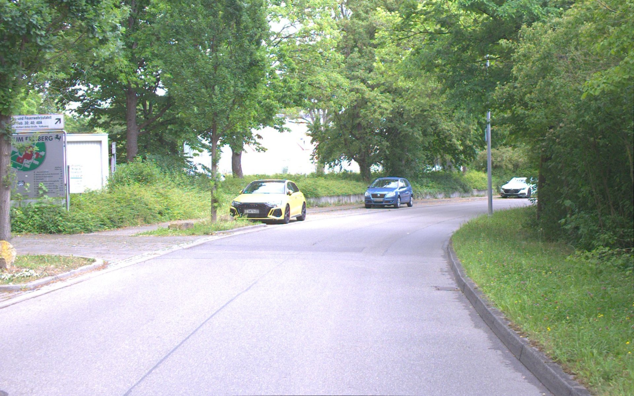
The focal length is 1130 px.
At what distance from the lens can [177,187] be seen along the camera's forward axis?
39.5m

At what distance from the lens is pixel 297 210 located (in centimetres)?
3645

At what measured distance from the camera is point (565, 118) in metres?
21.3

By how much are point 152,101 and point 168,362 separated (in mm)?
40463

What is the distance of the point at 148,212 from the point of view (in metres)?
34.3

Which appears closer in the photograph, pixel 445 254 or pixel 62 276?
pixel 62 276

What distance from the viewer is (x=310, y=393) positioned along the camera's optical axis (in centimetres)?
818

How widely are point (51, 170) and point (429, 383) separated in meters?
23.1

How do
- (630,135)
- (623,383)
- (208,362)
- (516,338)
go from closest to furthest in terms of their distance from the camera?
1. (623,383)
2. (208,362)
3. (516,338)
4. (630,135)

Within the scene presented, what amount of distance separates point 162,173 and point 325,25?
14.3 m

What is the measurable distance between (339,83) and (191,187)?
39.7 ft

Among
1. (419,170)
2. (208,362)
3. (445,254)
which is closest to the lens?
(208,362)

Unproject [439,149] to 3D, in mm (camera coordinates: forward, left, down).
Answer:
(75704, -8331, -2930)

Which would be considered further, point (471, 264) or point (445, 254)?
point (445, 254)

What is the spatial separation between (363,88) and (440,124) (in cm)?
630

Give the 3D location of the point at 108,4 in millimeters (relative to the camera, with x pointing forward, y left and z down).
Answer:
(16939, 3096, -2819)

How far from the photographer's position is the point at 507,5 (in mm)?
25215

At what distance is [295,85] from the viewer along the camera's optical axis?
46.3m

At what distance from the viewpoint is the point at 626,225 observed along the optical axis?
18.9 metres

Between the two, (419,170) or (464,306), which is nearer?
(464,306)

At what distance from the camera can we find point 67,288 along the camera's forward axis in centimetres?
1551

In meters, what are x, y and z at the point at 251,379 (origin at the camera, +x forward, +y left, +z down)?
(8.86, 0.50, 1.45)

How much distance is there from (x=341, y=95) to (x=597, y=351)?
47.0 meters
